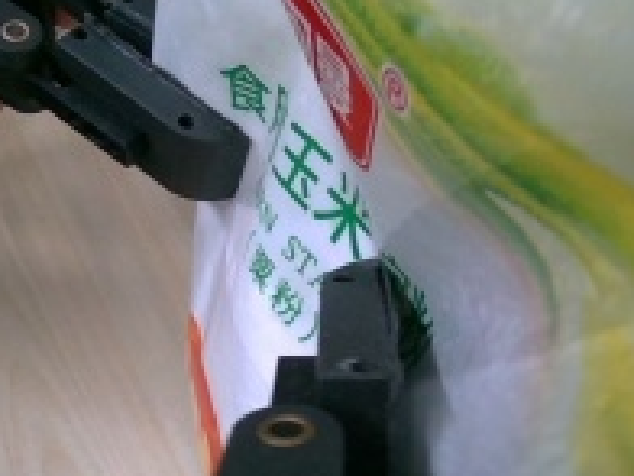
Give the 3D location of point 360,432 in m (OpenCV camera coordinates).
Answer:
(0.005, 0.021, 0.076)

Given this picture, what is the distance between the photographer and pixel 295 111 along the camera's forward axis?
0.429 feet

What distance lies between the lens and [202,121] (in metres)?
0.141

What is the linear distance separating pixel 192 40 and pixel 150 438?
0.134 metres

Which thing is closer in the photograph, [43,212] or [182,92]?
[182,92]

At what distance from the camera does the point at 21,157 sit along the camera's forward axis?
0.338 metres

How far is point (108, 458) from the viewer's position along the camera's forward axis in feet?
0.733

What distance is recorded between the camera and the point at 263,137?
0.438 ft

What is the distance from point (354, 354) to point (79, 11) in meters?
0.122

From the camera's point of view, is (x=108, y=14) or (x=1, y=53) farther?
(x=108, y=14)

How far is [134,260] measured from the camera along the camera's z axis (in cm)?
27.3

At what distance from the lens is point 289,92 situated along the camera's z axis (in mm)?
135

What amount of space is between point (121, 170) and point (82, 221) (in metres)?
0.029

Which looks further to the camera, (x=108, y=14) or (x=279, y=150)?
(x=108, y=14)

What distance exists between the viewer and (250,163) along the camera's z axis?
0.459 feet

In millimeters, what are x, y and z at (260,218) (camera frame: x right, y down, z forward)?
(-11, -4, 138)

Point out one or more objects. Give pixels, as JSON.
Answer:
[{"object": "bag", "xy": [629, 121]}]

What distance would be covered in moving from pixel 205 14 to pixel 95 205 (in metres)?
0.176
